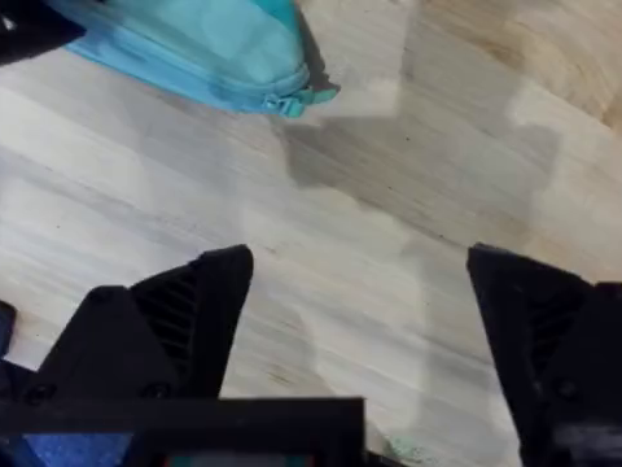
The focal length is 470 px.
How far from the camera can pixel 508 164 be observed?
1.104ft

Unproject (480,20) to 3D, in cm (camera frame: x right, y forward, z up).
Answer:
(11.0, 29.7, 13.9)

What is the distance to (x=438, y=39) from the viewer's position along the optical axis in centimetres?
30.6

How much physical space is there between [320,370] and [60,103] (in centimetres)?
30.7

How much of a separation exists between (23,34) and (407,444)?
460mm

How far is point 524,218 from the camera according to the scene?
35.4 cm

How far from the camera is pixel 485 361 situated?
1.382ft

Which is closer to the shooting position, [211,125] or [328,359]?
[211,125]

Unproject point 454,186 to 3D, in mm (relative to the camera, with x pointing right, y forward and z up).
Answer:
(109, 350, 36)

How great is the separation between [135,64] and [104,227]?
0.18 metres

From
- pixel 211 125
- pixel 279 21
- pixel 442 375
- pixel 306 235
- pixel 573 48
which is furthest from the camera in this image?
pixel 442 375

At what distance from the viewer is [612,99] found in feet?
1.00

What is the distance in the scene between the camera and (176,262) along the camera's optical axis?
41.3 cm

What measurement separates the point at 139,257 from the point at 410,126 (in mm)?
250

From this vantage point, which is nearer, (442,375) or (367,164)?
(367,164)

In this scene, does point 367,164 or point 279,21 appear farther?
point 367,164

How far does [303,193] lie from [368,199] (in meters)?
0.05

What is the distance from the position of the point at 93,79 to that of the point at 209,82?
0.13 metres

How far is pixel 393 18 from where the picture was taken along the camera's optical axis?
0.30m

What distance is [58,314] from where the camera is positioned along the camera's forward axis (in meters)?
0.46

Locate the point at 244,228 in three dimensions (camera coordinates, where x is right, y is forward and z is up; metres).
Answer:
(-0.053, 0.391, 0.004)

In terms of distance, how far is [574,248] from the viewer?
35.9 centimetres

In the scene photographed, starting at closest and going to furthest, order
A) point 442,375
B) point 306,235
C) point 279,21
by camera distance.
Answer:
point 279,21 < point 306,235 < point 442,375
